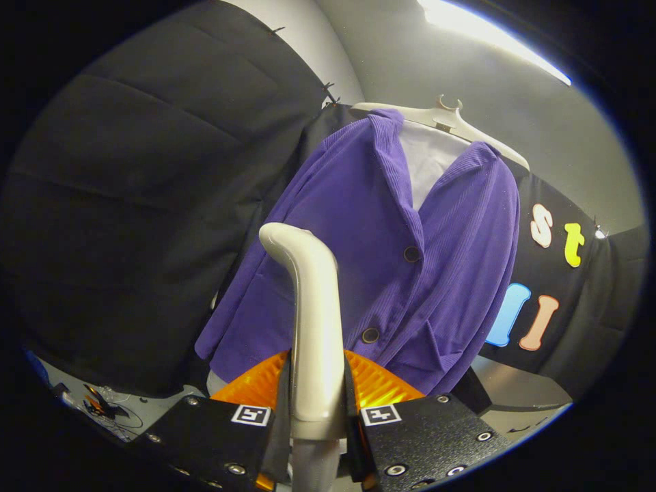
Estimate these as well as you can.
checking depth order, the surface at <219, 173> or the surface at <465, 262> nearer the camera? That's the surface at <465, 262>.
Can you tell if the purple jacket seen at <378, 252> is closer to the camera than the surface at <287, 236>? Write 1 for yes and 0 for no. 0
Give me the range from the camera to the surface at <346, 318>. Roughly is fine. Estimated at 252 mm.
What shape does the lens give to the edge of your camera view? The view is rounded and fades to black at the edges, like a fisheye image.
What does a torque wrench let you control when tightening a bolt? It lets you control how much torque is applied to the bolt.
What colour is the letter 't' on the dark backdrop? Yellow-green
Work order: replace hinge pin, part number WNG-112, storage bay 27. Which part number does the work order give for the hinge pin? The part number for the hinge pin is WNG-112.
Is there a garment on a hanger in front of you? Yes, a jacket is on a hanger in front of you.
